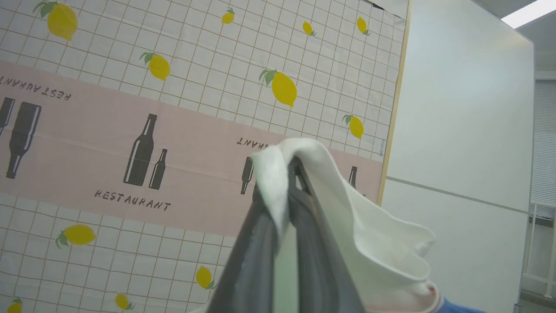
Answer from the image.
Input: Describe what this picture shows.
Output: A blurry dark gripper with a draped white cloth at its tips is in front of a grid-patterned backdrop printed with lemons, bottles and the word RESTAURANT, with a plain pale panel to the right.
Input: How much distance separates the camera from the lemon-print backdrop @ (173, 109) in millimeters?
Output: Roughly 500 millimeters.
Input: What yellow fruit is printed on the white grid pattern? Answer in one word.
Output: Lemon
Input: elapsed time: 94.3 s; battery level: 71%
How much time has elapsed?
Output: 94.3 s
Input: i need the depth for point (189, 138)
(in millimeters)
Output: Roughly 507 millimeters.
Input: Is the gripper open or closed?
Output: The gripper looks closed or nearly closed, with a white cloth at its tips.
